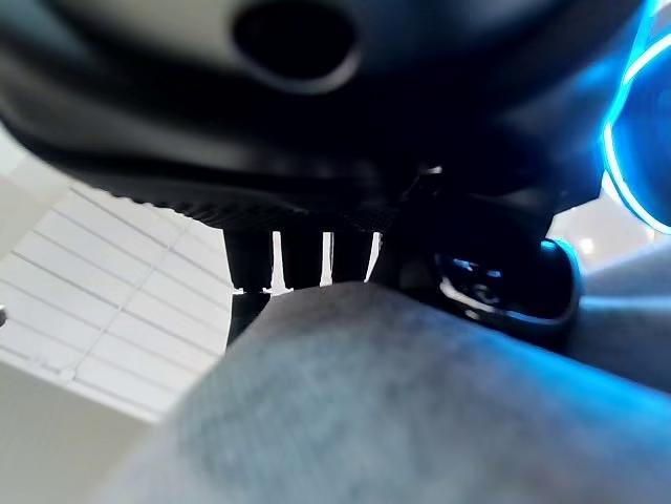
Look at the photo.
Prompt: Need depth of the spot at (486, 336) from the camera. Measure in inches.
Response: About 2.6 inches

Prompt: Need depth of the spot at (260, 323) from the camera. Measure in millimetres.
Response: About 87 millimetres

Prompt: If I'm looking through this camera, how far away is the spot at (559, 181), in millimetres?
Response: About 67 millimetres

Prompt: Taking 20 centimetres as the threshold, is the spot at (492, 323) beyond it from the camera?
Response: No

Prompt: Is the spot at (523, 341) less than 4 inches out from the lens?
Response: Yes

